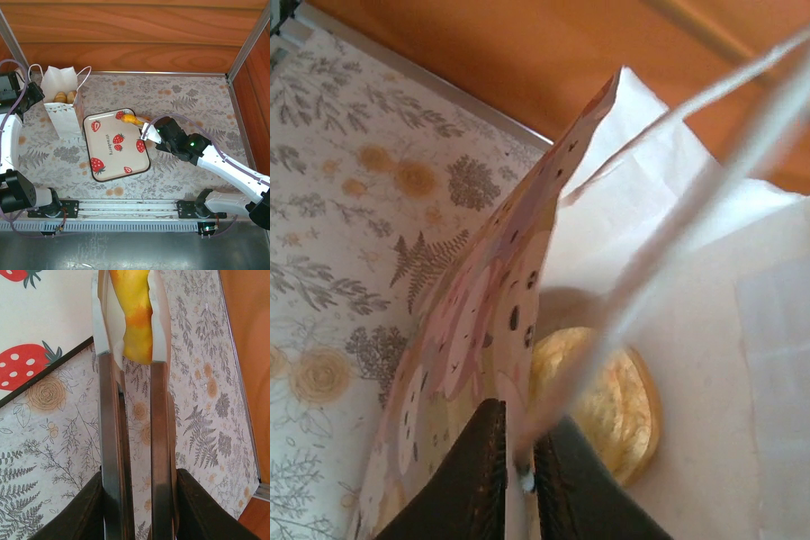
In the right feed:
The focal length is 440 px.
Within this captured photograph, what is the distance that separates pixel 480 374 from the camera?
0.123m

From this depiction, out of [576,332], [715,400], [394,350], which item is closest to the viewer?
[715,400]

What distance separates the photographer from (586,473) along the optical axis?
0.062 metres

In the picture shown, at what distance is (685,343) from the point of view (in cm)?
23.9

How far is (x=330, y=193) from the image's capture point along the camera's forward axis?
36.4 centimetres

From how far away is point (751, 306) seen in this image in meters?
0.214

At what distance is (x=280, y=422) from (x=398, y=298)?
4.88 inches

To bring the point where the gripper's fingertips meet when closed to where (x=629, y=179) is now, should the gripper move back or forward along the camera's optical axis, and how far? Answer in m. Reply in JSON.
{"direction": "forward", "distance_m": 0.099}

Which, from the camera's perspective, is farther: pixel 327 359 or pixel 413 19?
pixel 413 19

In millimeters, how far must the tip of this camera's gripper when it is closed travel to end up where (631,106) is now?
129

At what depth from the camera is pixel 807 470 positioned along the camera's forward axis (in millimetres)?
172

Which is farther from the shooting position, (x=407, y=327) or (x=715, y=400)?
(x=407, y=327)

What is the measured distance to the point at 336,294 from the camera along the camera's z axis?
0.338 metres

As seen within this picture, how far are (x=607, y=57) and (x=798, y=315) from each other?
343 millimetres

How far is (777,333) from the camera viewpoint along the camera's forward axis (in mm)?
200

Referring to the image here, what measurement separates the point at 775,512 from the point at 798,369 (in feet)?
0.186

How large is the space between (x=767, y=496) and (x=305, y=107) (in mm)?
433

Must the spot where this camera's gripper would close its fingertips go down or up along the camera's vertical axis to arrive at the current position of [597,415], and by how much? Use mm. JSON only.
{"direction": "down", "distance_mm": 44}

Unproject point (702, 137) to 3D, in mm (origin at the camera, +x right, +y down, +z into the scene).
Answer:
(182, -149, 503)

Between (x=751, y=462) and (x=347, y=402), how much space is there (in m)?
0.264

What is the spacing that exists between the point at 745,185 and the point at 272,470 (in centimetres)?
32.7

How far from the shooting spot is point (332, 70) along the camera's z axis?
0.406 m

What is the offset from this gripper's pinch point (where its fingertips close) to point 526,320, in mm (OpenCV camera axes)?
(1, -21, 8)

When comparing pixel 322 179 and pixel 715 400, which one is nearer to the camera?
pixel 715 400

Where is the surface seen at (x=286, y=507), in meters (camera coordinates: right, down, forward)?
(-0.167, 0.157, 0.276)

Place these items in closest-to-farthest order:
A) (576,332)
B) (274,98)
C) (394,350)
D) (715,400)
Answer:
(715,400)
(576,332)
(394,350)
(274,98)

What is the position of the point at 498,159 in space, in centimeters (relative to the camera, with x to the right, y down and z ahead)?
(-4.4, -11.8, 46.8)
